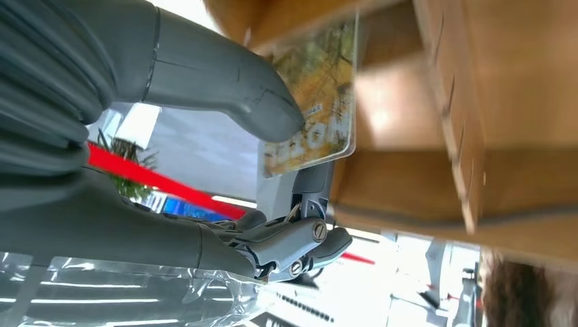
Looking at this photo, what's the depth of the surface at x=342, y=197? No need to be exact. Answer: The image puts the surface at x=342, y=197 at a depth of 23 cm.
Estimate, in the real 3D scene, the distance from the surface at x=528, y=37 to the surface at x=488, y=126. No need to be exact. Answer: Measured in 3D, the distance from the surface at x=528, y=37 to the surface at x=488, y=126 is 5 cm.
What's the range from the camera to the surface at x=502, y=220? No need to be exact. Answer: Seen from the camera, the surface at x=502, y=220 lies at a depth of 17 cm.
What's the 3D distance the surface at x=492, y=127 to the surface at x=116, y=144? No need to be exact. Answer: The surface at x=492, y=127 and the surface at x=116, y=144 are 296 cm apart.
